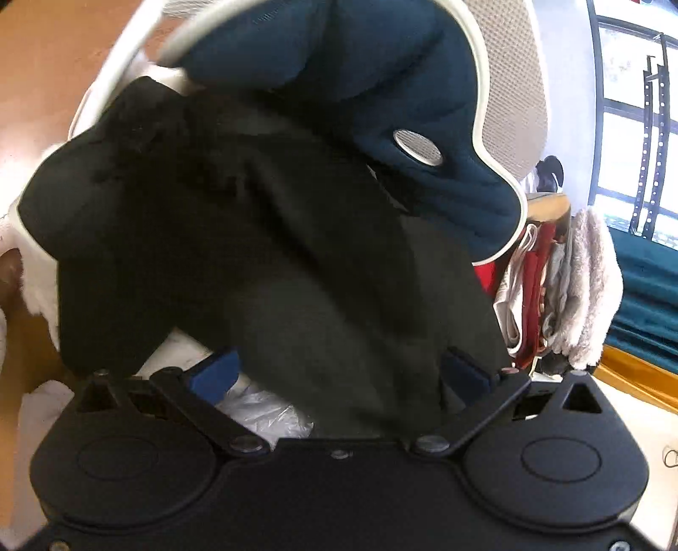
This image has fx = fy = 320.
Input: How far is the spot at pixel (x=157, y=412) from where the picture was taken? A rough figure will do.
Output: About 3 in.
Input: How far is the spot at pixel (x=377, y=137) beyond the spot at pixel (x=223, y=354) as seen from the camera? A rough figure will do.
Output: About 3 in.
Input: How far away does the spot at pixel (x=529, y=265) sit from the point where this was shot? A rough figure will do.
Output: About 20 in.
